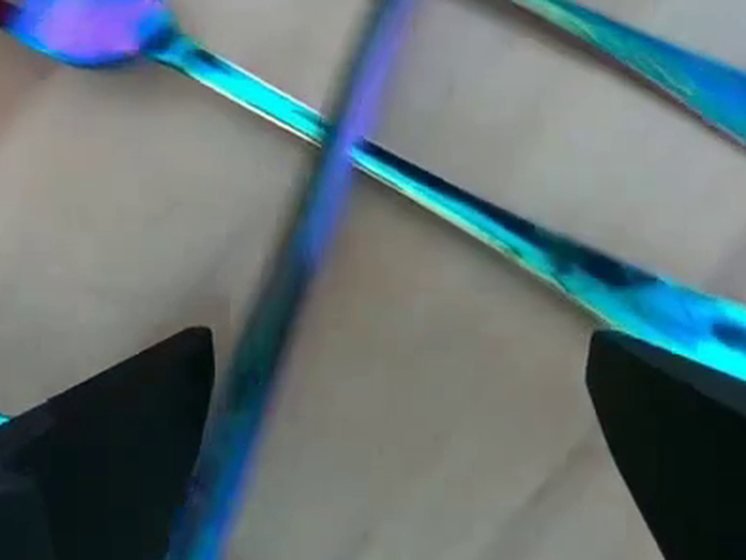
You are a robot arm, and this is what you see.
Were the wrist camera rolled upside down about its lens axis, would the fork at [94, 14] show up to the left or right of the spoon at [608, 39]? right
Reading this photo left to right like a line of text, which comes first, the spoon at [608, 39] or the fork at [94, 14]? the fork
